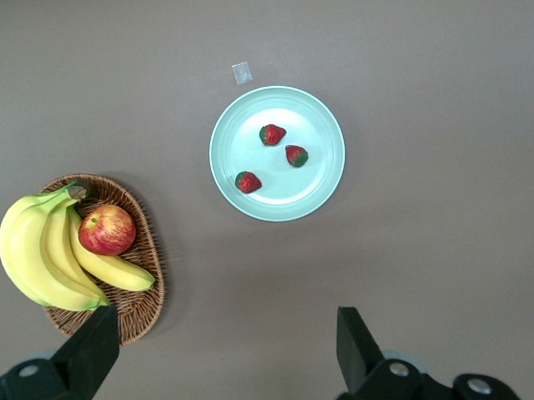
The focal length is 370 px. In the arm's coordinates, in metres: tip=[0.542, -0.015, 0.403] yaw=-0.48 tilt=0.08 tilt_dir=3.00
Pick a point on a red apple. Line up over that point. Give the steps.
Red apple: at (108, 230)
Where the gripper would land: (267, 185)
Offset right in the picture ≈ -0.221 m
Offset up in the picture ≈ -0.053 m
Picture right, in the arm's axes = (cos(yaw), sin(yaw)) = (cos(-0.48), sin(-0.48)) = (0.887, -0.462)
Picture up, in the arm's axes = (-sin(yaw), cos(yaw)) = (0.462, 0.887)
Move = offset right · picture right + offset up · picture up = -0.221 · (0.887, -0.462) + (-0.053) · (0.462, 0.887) = (-0.221, 0.055) m
Goal = tip + move = (0.542, -0.015) + (-0.221, 0.055) = (0.321, 0.040) m
Distance to move = √((-0.221)² + 0.055²) = 0.228 m
Already lined up (within 0.02 m)? 0.228 ≥ 0.02, so no
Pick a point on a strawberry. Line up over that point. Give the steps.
Strawberry: at (271, 133)
Where the gripper would land: (267, 185)
Offset right in the picture ≈ 0.008 m
Offset up in the picture ≈ 0.078 m
Picture right, in the arm's axes = (cos(yaw), sin(yaw)) = (cos(-0.48), sin(-0.48)) = (0.887, -0.462)
Picture up, in the arm's axes = (-sin(yaw), cos(yaw)) = (0.462, 0.887)
Move = offset right · picture right + offset up · picture up = 0.008 · (0.887, -0.462) + 0.078 · (0.462, 0.887) = (0.043, 0.065) m
Goal = tip + move = (0.542, -0.015) + (0.043, 0.065) = (0.585, 0.050) m
Distance to move = √(0.043² + 0.065²) = 0.078 m
Already lined up (within 0.02 m)? 0.078 ≥ 0.02, so no
